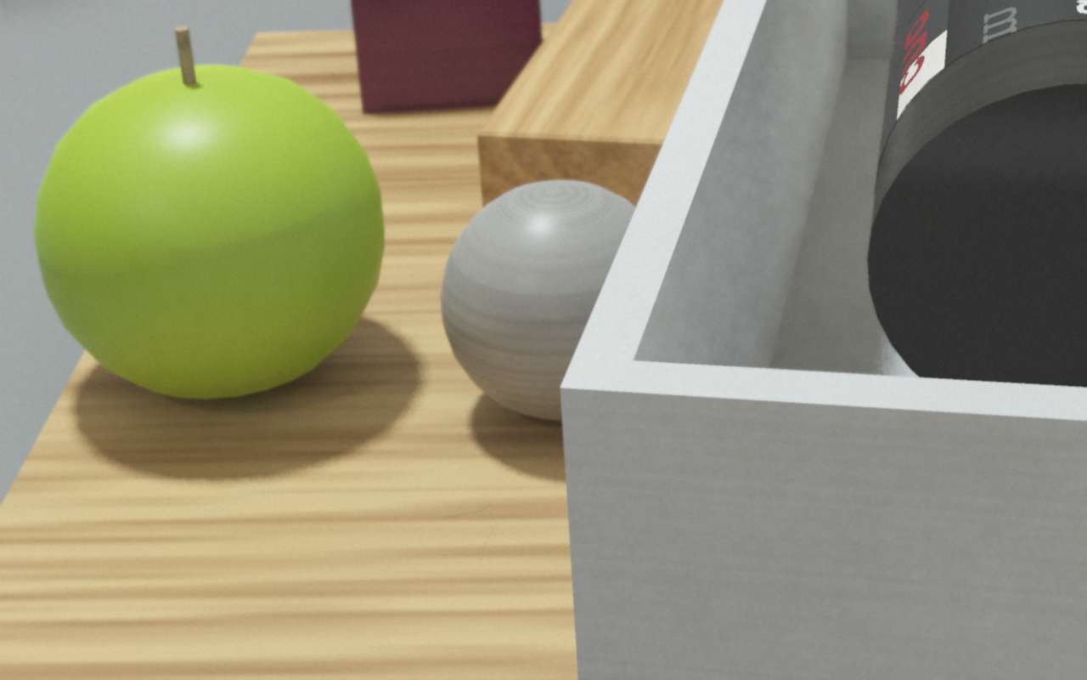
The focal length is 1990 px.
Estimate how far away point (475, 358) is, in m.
0.344
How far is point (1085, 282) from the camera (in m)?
0.234
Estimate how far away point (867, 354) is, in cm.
36.9
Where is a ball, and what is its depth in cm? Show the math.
Pixel: (530, 287)
Edges: (485, 392), (560, 180)
Apparent size = √((560 − 485)² + (392 − 180)²) = 225 px
True size ≈ 3.9 cm
Depth = focal length × true size / apparent size = 1990 × 3.9 / 225 = 34.5 cm
